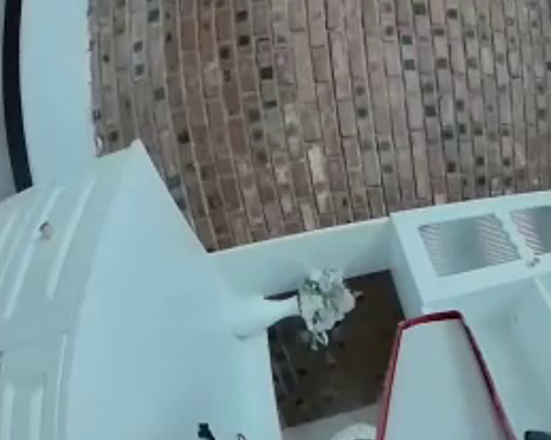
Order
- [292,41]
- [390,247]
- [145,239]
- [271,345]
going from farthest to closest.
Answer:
[271,345]
[292,41]
[390,247]
[145,239]

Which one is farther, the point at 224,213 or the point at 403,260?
the point at 224,213

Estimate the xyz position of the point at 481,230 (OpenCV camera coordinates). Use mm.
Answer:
(539, 11, 745)

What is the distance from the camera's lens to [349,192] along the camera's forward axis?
111.2 cm

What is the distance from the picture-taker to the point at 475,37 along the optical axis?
0.96 metres

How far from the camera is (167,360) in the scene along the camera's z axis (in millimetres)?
609

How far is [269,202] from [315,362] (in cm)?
63.4

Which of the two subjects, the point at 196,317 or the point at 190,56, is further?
the point at 190,56

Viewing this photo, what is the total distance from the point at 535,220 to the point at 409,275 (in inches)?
16.96

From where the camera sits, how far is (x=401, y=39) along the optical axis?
1.01 m

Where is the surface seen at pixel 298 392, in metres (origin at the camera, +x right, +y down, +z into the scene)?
(0.050, 0.697, 1.249)

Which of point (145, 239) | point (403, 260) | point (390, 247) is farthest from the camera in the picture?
point (390, 247)

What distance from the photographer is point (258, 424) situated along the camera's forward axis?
801mm

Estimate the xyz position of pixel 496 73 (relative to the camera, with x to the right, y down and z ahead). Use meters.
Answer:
(0.733, -0.590, 0.966)

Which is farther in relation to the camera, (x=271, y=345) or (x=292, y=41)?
(x=271, y=345)

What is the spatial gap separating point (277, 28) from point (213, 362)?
1.00 m

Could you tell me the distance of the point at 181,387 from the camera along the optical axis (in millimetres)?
615

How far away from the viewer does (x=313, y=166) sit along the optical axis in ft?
3.66

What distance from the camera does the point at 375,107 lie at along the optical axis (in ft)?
3.46

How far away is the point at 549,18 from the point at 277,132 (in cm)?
114.4

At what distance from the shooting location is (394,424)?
3.37 inches

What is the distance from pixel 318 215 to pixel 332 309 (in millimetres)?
360

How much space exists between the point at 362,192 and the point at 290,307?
462 mm
